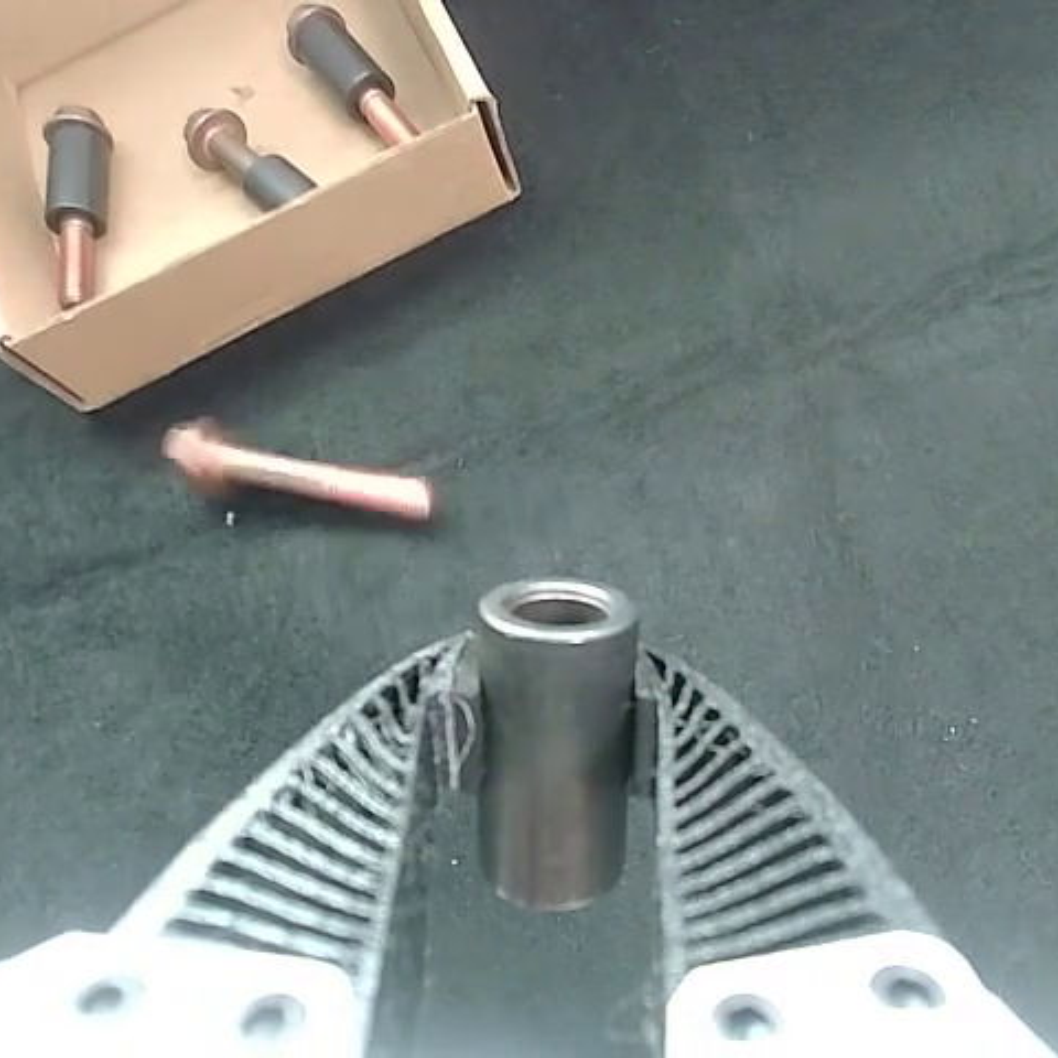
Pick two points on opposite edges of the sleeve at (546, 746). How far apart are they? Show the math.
True span ≈ 1.9 cm
Edges: (483, 746), (635, 746)
Span in the image = 635 - 483 = 152 px
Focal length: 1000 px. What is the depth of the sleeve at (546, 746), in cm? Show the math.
Distance = focal length * true span / span in the image = 1000 * 1.9 / 152 = 12.5 cm
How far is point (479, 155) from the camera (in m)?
0.292
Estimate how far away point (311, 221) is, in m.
0.285
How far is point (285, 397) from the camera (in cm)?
31.2
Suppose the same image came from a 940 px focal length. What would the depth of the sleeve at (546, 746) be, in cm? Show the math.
Distance = focal length * true span / span in the image = 940 * 1.9 / 152 = 11.8 cm
